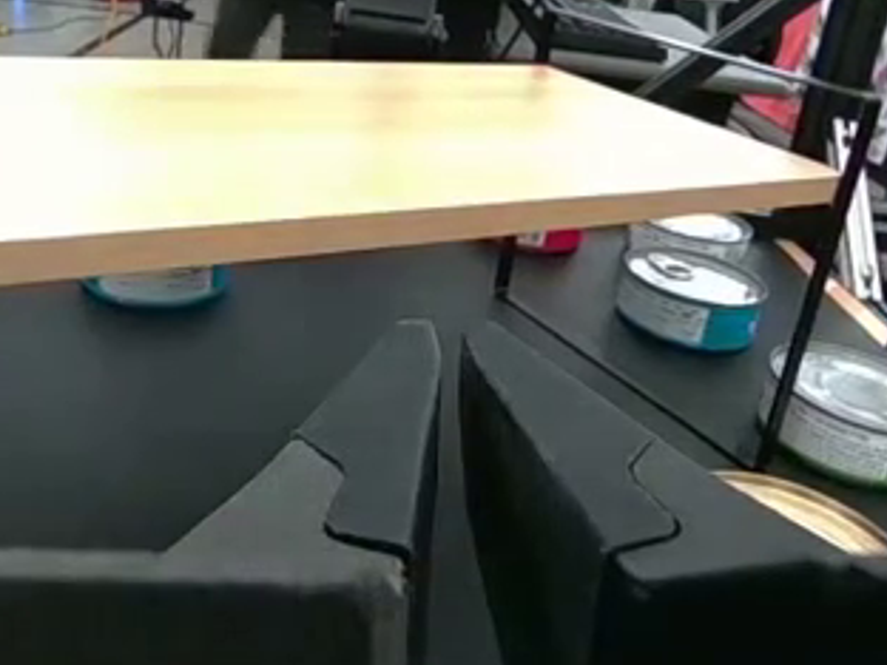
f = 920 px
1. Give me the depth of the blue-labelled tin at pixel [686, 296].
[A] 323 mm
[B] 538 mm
[B] 538 mm
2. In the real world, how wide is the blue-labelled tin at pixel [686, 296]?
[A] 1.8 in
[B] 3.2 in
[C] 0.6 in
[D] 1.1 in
[B] 3.2 in
